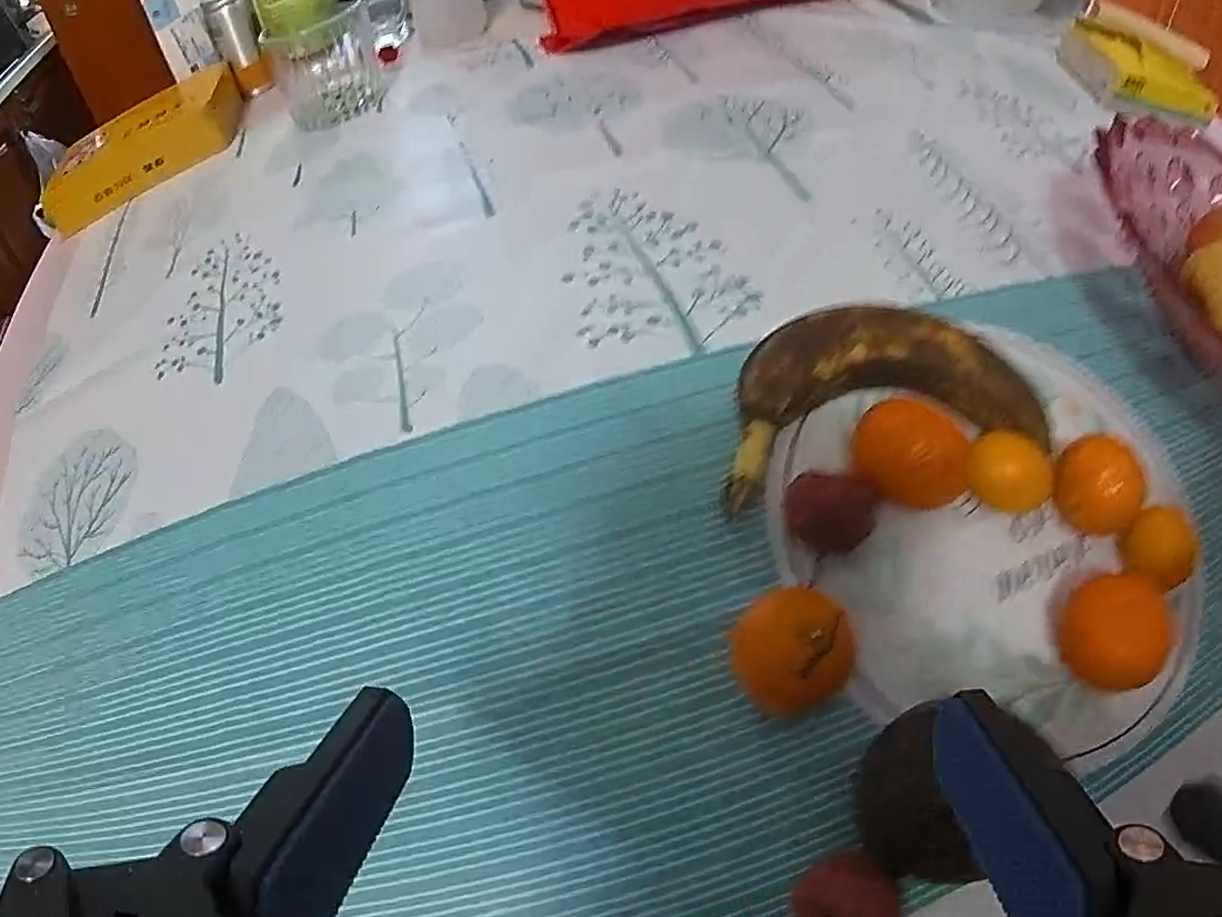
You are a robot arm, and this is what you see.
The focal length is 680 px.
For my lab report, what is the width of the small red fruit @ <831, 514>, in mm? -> About 31 mm across.
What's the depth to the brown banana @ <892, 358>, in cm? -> Roughly 25.7 cm.
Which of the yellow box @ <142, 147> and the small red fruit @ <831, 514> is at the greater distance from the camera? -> The yellow box, I'd say.
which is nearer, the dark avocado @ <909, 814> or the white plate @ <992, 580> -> The dark avocado, it seems.
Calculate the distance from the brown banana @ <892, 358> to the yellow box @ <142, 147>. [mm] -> I get 559 mm.
